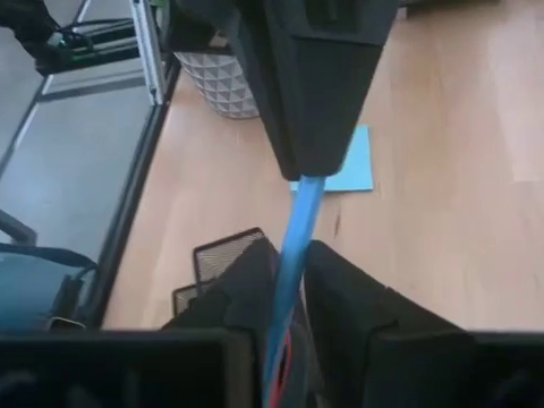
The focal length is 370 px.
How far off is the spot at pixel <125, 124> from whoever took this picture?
Around 178.3 cm
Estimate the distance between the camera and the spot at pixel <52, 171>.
Around 178.6 cm
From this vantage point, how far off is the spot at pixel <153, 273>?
Around 38.0 cm
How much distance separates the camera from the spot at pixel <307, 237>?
Around 10.3 cm
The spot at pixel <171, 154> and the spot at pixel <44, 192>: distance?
Around 161.1 cm
